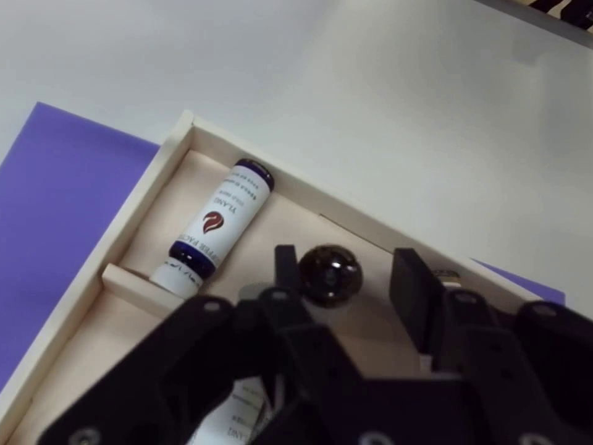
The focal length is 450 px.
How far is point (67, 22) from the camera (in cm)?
26.1
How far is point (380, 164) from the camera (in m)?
0.284
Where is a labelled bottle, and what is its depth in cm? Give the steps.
Location: (201, 248)
Endpoints: (169, 290), (262, 166)
Size in pixels = √((262 - 169)² + (290 - 166)²) = 155 px
True size ≈ 7.7 cm
Depth = focal length · true size / size in pixels = 450 · 7.7 / 155 = 22.4 cm
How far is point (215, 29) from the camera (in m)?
0.287
